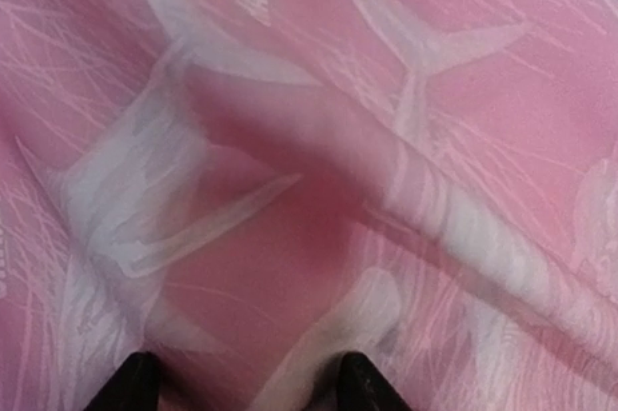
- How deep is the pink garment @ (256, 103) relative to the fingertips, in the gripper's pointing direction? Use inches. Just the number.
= 1.4
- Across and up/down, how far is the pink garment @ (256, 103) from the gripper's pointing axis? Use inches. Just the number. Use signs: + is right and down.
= 0.1, -2.0
